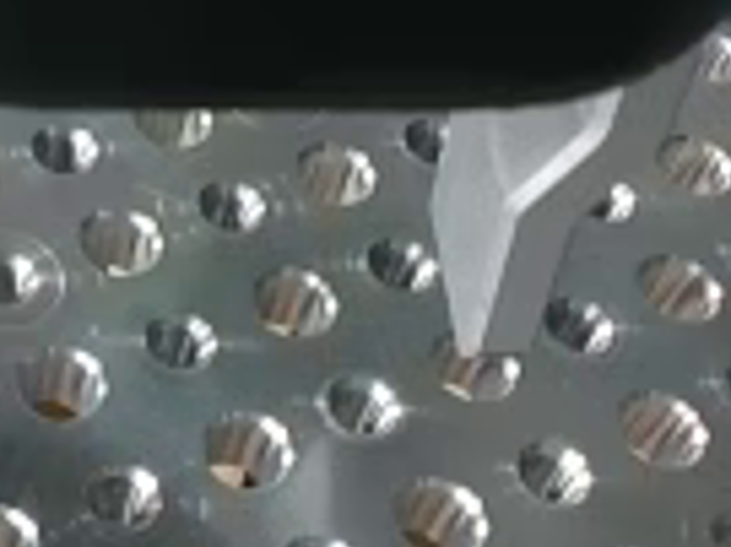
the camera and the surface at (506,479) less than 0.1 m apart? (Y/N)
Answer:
N.
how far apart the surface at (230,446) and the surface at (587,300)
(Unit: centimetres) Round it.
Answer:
5 cm.
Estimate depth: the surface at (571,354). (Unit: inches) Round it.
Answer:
7 in.
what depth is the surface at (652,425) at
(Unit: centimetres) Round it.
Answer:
18 cm.
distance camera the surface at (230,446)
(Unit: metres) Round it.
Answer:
0.17 m.
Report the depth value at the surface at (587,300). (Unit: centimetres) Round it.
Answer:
19 cm.
